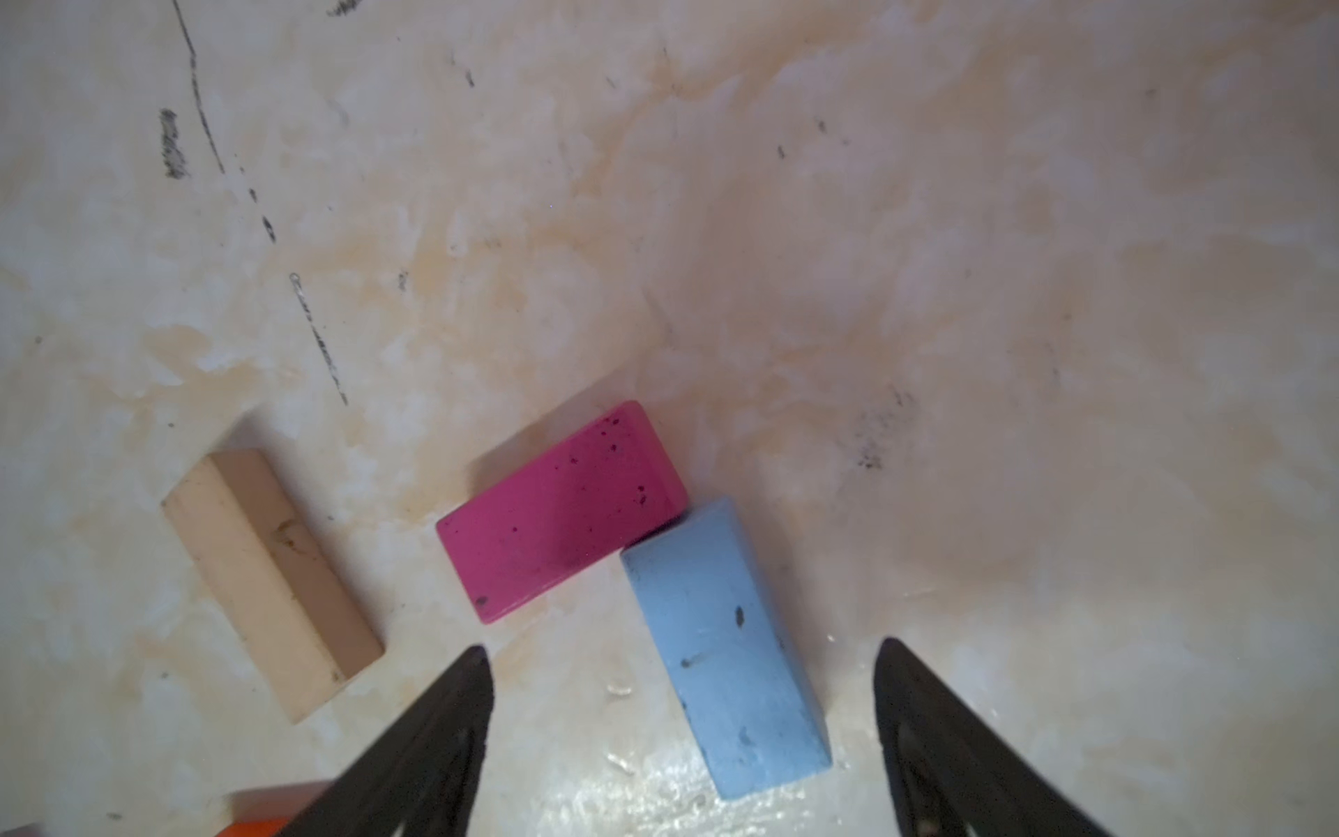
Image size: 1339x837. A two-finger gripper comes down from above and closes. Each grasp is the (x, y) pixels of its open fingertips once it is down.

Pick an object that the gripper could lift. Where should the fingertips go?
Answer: [[619, 620], [794, 527]]

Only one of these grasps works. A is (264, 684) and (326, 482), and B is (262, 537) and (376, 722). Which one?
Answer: A

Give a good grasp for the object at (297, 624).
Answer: [[211, 617], [335, 478]]

